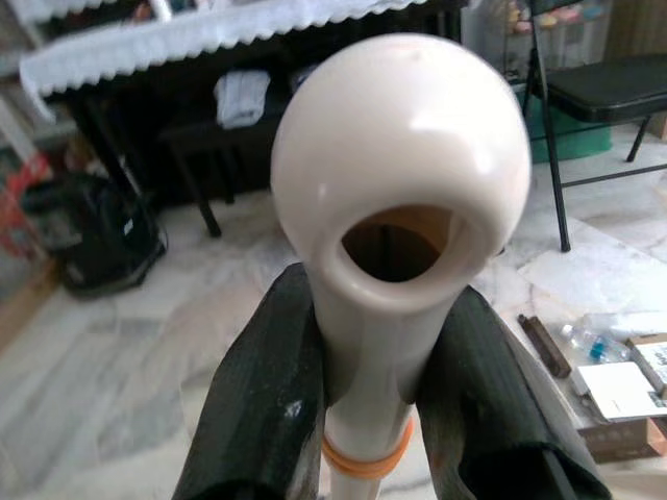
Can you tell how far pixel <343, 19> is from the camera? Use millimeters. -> Around 1229 mm.
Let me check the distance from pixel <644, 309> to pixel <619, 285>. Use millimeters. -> Around 80 mm.
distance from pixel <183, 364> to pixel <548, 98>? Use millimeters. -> Around 1187 mm.
